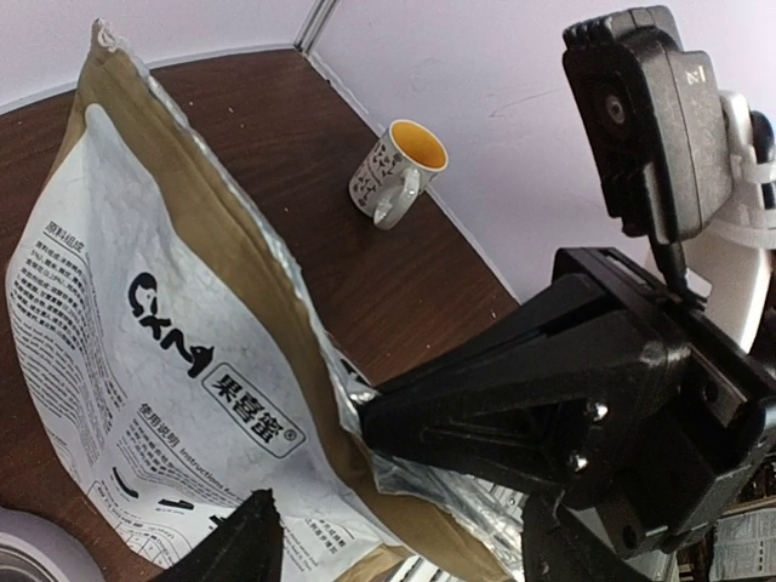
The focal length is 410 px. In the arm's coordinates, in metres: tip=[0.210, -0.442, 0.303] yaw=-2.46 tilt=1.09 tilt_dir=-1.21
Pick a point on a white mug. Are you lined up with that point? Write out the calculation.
White mug: at (394, 163)
Going straight down, the gripper lands at: (313, 519)
Error right in the picture ≈ 0.093 m
Error up in the picture ≈ 0.391 m
Picture right, in the arm's axes = (cos(yaw), sin(yaw)) = (cos(-2.46), sin(-2.46)) = (-0.777, -0.630)
Picture up, in the arm's axes = (-sin(yaw), cos(yaw)) = (0.630, -0.777)
Move = error right × picture right + error up × picture up = 0.093 × (-0.777, -0.630) + 0.391 × (0.630, -0.777) = (0.174, -0.362) m
New position = tip + move = (0.210, -0.442) + (0.174, -0.362) = (0.384, -0.804) m
Length of the move = √(0.174² + (-0.362)²) = 0.402 m
Lined up (within 0.02 m)? 0.402 ≥ 0.02, so no
